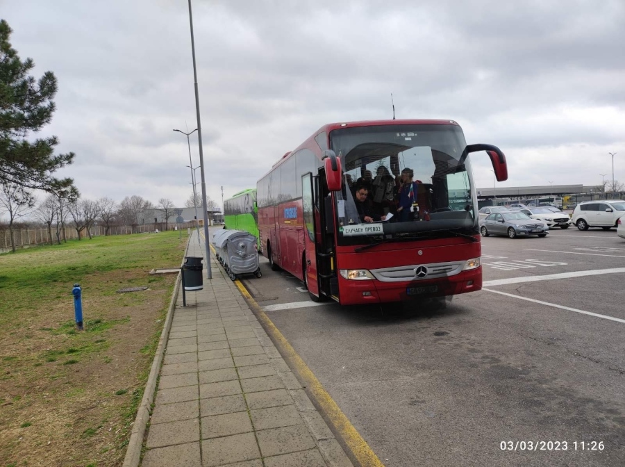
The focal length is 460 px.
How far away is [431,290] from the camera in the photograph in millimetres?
7586

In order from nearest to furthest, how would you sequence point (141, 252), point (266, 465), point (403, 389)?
point (266, 465), point (403, 389), point (141, 252)

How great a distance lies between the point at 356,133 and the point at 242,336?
3802mm

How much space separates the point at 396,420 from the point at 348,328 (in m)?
3.53

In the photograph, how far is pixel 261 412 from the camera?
427 centimetres

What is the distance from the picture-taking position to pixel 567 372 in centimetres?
505

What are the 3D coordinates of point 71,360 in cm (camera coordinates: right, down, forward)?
(-336, 177, 640)

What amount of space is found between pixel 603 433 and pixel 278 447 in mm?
2604

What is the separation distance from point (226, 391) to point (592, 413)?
3.47 m

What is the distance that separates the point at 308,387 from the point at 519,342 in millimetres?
3070

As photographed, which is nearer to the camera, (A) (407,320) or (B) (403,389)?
(B) (403,389)

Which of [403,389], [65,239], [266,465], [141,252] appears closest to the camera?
[266,465]

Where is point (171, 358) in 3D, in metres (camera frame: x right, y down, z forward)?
(-1.91, 1.69, 6.21)

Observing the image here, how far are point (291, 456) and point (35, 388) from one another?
3.66 meters

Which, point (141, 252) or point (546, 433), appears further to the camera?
point (141, 252)

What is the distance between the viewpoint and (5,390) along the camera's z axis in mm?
5344

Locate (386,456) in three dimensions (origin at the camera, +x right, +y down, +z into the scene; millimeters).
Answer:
(575, 1732, 3574)

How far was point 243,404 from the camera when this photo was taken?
447 cm

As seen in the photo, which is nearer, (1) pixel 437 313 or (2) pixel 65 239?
(1) pixel 437 313

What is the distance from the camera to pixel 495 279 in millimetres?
11500

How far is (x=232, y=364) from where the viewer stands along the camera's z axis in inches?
229

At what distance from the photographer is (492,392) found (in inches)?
183

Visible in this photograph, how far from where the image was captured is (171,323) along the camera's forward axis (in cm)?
849
